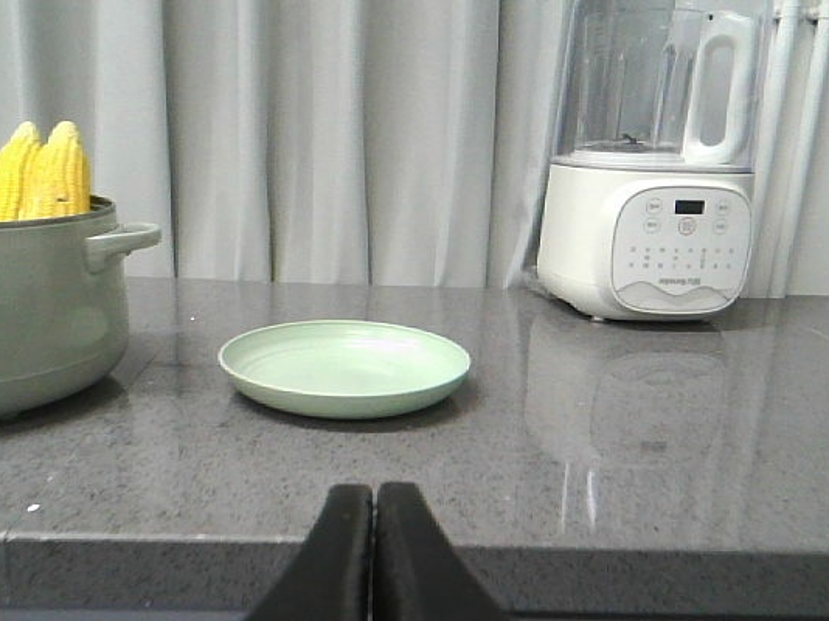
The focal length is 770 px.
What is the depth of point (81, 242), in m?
0.520
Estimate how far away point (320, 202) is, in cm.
98.3
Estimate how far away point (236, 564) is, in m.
0.400
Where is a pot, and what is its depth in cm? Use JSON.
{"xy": [6, 314], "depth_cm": 48.3}
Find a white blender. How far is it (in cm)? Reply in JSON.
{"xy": [645, 239], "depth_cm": 78.9}
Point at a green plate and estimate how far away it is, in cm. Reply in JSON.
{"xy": [317, 368], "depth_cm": 63.4}
